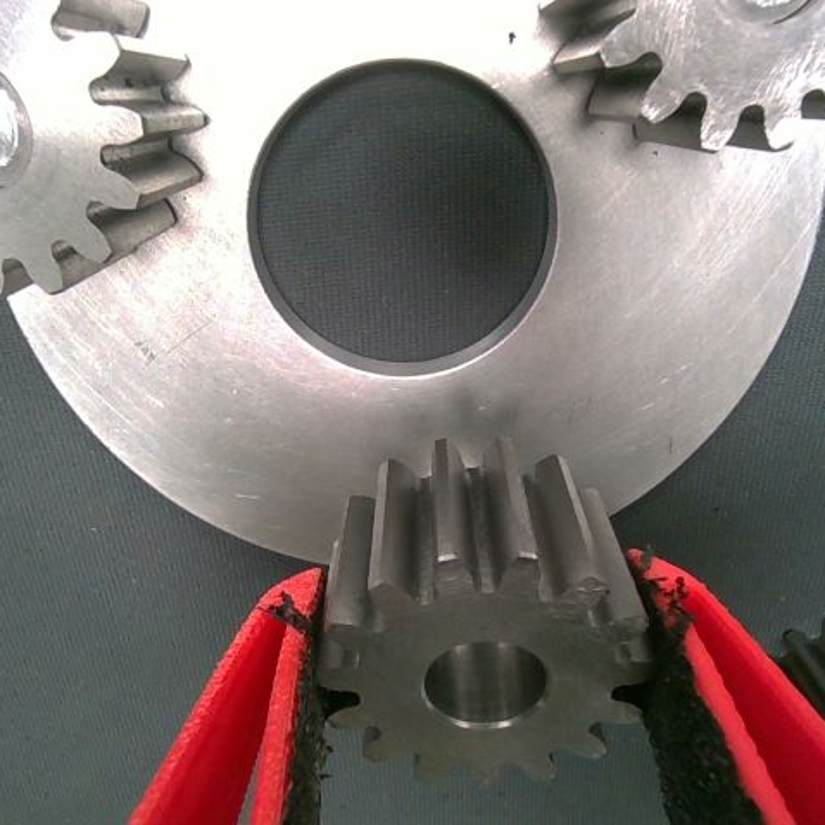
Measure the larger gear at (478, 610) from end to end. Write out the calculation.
True size: about 3.6 cm
Edge pixels: (326, 614), (640, 606)
Size in pixels = sqrt((640 - 326)^2 + (614 - 606)^2) = 314 px
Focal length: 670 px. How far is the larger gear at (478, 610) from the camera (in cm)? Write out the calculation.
Depth = focal length * true size / size in pixels = 670 * 3.6 / 314 = 7.7 cm
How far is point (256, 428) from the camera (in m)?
0.123
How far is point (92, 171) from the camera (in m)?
0.079
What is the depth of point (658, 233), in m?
0.108
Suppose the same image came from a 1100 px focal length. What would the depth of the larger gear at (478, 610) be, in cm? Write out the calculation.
Depth = focal length * true size / size in pixels = 1100 * 3.6 / 314 = 12.6 cm
